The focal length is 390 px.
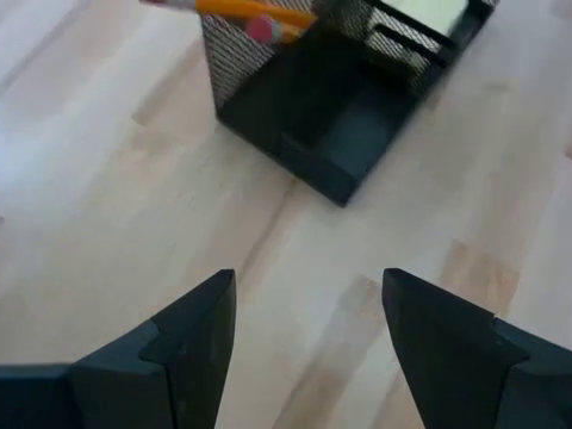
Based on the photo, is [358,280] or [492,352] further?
[358,280]

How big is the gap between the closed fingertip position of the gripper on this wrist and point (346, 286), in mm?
118

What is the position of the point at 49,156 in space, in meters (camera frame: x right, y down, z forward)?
(-0.153, -0.037, 0.243)

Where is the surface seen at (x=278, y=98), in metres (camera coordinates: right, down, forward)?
(-0.006, -0.078, 0.258)

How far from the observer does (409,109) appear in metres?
0.267

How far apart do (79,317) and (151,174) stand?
94mm

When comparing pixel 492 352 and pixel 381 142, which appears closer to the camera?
pixel 492 352

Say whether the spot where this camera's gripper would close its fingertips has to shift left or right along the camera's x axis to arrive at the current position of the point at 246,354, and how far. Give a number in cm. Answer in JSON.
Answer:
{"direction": "left", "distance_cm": 2.9}

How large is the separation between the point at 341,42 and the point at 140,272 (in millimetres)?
202

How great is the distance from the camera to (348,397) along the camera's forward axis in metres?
0.202

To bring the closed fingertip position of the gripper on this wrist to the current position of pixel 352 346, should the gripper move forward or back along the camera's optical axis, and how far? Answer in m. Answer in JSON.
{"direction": "forward", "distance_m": 0.102}

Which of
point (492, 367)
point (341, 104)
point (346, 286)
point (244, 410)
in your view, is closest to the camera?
point (492, 367)

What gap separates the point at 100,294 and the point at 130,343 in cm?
17.2

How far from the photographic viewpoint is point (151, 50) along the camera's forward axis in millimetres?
277

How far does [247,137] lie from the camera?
0.250 m

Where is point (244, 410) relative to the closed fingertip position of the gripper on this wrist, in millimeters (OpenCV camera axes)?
(-28, 81, 87)

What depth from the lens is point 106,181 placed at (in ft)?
0.783

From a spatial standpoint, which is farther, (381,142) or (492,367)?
(381,142)

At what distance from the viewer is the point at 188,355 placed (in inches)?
2.57

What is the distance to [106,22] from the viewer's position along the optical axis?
0.933 ft

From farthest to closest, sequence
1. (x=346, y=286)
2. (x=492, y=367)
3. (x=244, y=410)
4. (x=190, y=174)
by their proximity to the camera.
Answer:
1. (x=190, y=174)
2. (x=346, y=286)
3. (x=244, y=410)
4. (x=492, y=367)

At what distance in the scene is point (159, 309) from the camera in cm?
21.3

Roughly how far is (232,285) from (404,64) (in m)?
0.231

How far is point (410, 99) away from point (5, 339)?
28.8cm

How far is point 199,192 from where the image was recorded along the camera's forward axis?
23.9 centimetres

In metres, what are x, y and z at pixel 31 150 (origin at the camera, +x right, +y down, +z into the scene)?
(-0.165, -0.041, 0.244)

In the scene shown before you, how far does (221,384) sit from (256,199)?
0.523 feet
